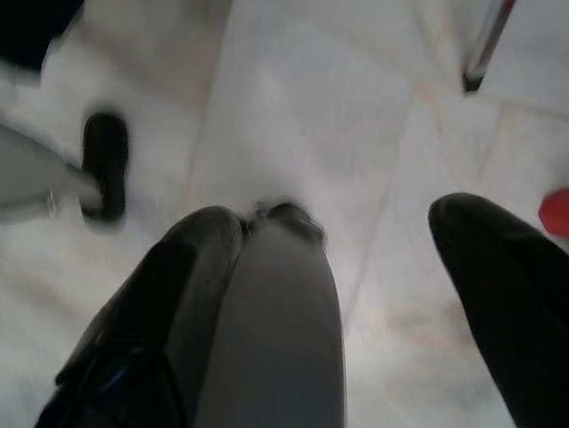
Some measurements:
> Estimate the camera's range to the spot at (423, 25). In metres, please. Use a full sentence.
The spot at (423, 25) appears at a camera distance of 0.586 metres.
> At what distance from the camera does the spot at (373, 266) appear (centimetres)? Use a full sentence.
The estimated depth of the spot at (373, 266) from the camera is 62.6 centimetres.
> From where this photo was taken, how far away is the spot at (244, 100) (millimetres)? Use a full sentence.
The spot at (244, 100) sits 600 millimetres from the camera.
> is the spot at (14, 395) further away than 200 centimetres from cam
No
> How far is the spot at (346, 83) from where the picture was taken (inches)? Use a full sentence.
In this image, the depth of the spot at (346, 83) is roughly 23.5 inches.
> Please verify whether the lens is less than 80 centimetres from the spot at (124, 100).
Yes
